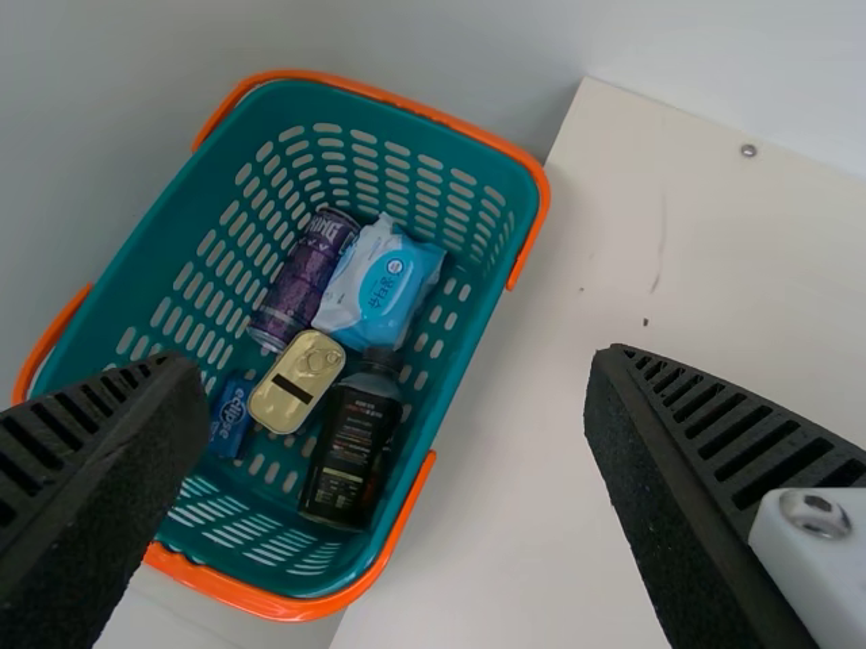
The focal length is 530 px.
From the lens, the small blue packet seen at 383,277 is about 556mm away.
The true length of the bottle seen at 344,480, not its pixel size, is 163mm.
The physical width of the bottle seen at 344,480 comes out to 59mm.
